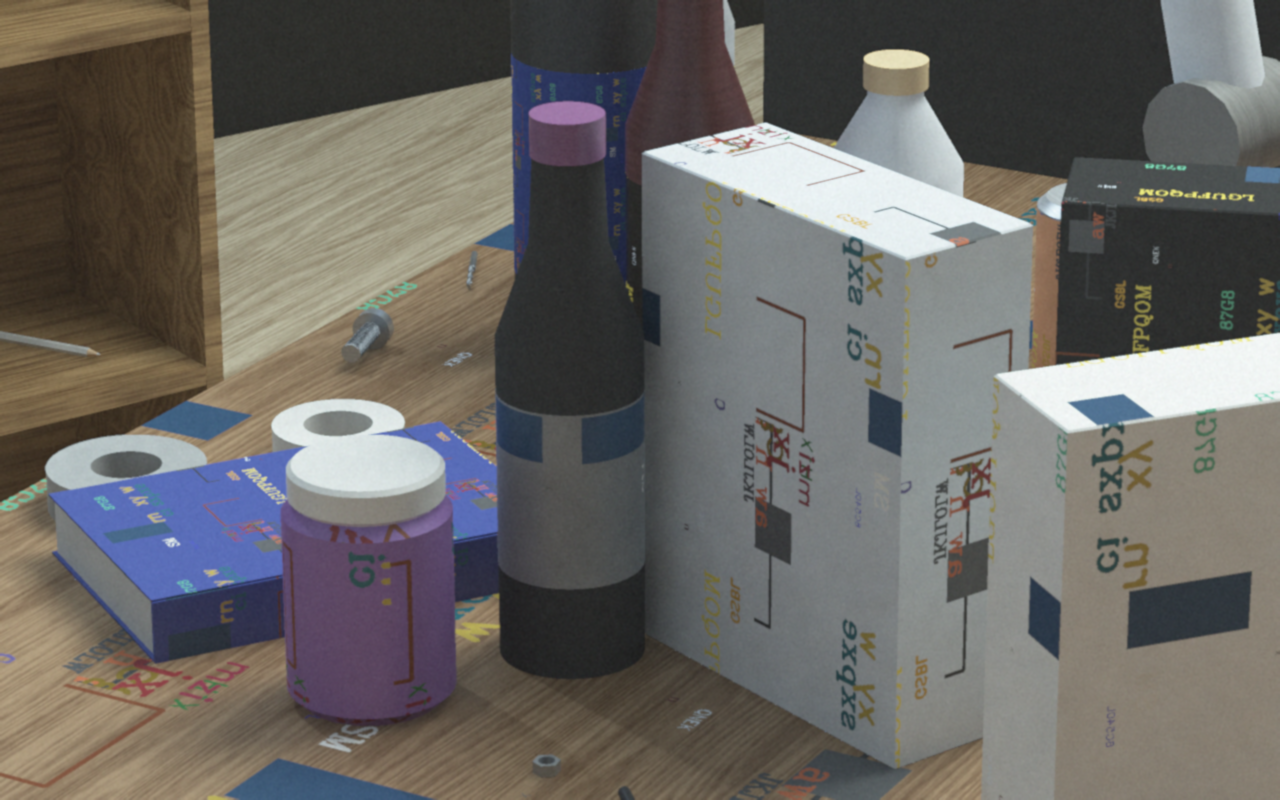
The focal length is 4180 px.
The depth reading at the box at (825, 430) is 1.60 m.
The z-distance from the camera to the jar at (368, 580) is 1.63 m.
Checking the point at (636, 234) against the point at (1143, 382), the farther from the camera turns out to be the point at (636, 234).
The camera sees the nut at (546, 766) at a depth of 1.61 m.
